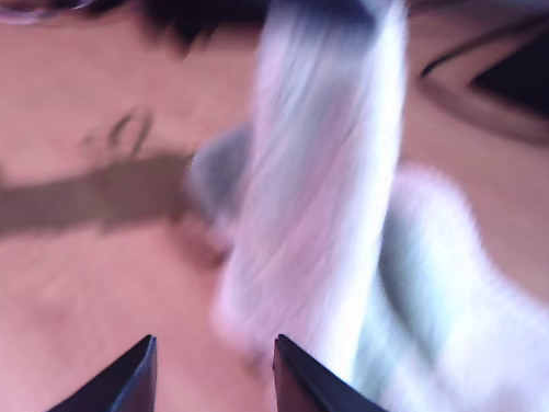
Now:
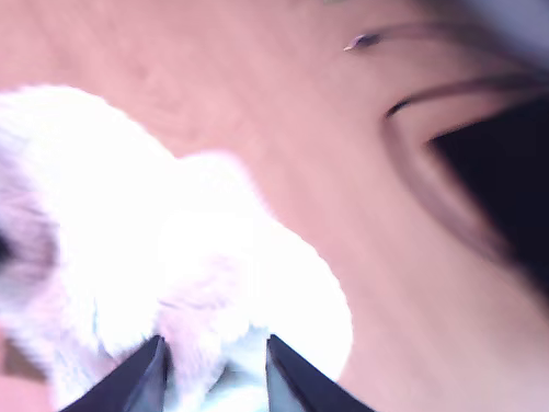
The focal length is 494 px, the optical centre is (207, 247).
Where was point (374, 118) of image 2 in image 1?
[409, 83]
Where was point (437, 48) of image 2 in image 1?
[442, 21]
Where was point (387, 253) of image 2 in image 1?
[477, 175]
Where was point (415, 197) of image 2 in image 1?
[481, 126]
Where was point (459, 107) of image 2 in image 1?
[486, 53]
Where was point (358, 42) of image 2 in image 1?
hidden
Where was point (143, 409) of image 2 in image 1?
on the gripper
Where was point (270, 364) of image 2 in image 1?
on the gripper
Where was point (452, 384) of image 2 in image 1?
out of view
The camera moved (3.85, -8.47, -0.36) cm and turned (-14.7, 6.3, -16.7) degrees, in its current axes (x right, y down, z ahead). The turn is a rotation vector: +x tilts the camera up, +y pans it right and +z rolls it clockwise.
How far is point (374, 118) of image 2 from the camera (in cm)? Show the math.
Same point in image 1: (409, 83)
Lens distortion: small
With the camera's turn undone = (409, 83) rotated by (14.7, -6.3, 16.7) degrees = (426, 5)
Shift in y = 5 - 118 = -113 px
Pixels from centre = 5 - 247 = -242 px
Depth = (focal length * move down - pixels from centre * move ahead) / shift = (494 * (-8.47) - (-242) * (-0.36)) / (-113) = (-4184.18 - 87.12) / (-113) = -4271.3 / (-113) = 37.8 cm
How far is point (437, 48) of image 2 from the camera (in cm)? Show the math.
Same point in image 1: (442, 21)
Lens distortion: small
With the camera's turn undone = (442, 21) rotated by (14.7, -6.3, 16.7) degrees = (485, -53)
Shift in y = -53 - 48 = -101 px
Pixels from centre = -53 - 247 = -300 px
Depth = (focal length * move down - pixels from centre * move ahead) / shift = (494 * (-8.47) - (-300) * (-0.36)) / (-101) = (-4184.18 - 108) / (-101) = -4292.18 / (-101) = 42.5 cm
